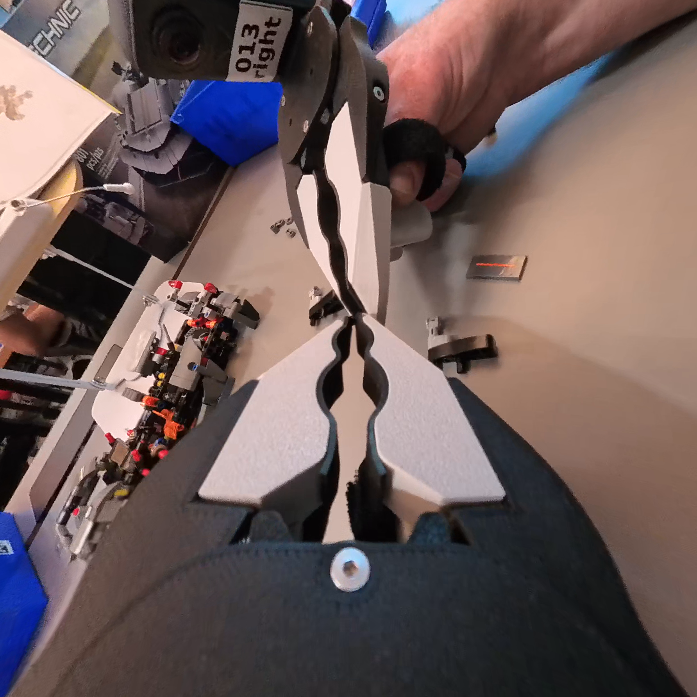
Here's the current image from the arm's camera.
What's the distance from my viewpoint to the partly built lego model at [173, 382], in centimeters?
~27.5 centimeters.

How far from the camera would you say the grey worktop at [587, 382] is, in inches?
~5.8 inches.

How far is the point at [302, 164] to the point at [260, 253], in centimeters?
~20.8 centimeters.

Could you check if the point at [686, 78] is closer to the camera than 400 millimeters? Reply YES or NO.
YES.

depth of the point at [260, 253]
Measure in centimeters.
~37.8 centimeters.

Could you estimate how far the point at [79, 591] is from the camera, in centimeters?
~5.1 centimeters.

